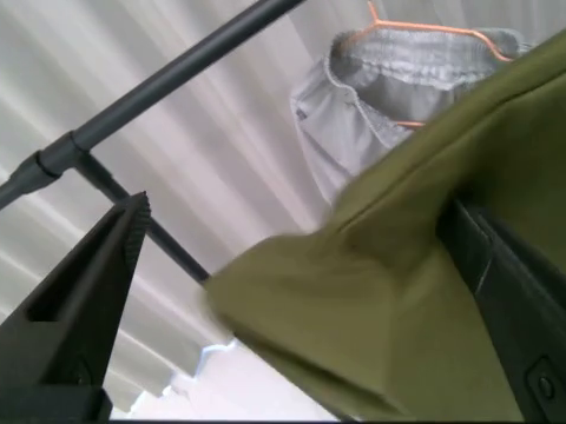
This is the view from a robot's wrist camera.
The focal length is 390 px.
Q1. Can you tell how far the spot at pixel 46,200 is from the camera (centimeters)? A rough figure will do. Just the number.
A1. 102

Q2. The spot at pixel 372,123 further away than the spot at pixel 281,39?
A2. no

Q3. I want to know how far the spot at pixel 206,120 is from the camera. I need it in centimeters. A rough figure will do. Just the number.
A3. 102

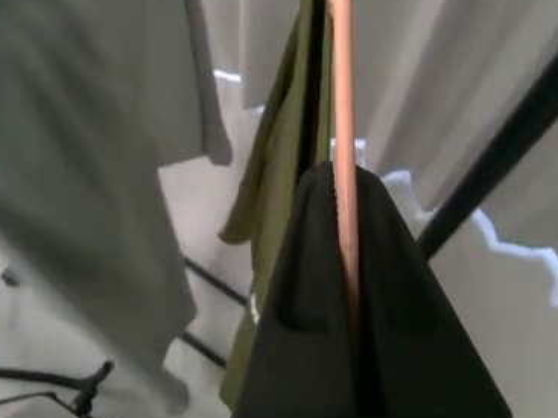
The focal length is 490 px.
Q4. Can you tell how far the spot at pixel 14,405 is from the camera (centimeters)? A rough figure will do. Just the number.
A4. 85

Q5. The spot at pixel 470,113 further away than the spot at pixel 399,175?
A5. no

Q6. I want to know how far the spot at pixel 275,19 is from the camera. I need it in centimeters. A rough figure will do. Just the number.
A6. 116

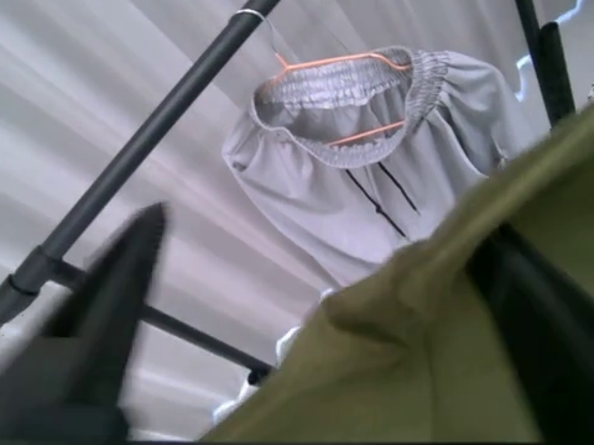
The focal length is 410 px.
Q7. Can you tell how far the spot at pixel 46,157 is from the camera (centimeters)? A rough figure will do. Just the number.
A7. 87

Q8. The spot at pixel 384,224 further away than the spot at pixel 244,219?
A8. no

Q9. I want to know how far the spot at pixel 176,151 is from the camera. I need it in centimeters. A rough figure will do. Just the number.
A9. 104

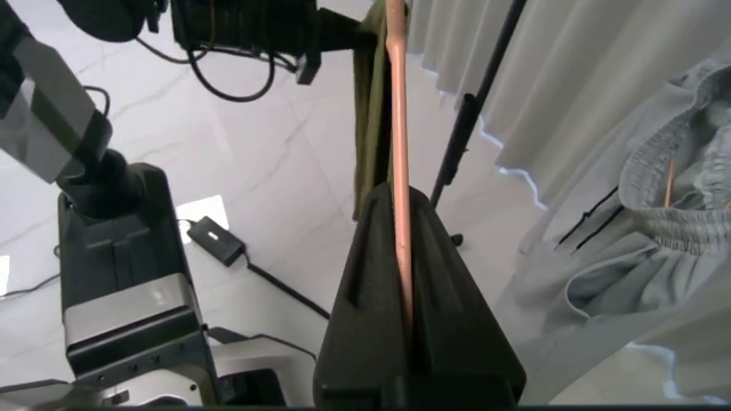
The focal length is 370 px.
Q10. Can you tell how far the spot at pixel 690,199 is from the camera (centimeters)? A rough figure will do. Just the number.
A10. 42

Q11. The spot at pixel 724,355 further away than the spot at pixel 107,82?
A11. no

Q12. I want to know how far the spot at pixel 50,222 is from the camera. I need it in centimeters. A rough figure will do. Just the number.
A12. 136

